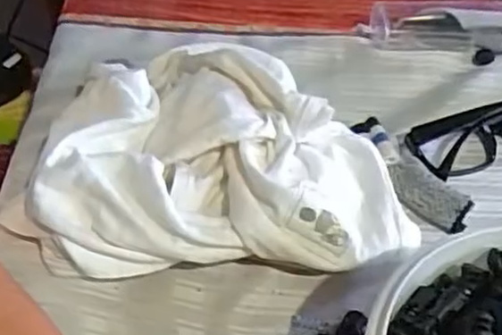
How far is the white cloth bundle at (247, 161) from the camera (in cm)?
40.5
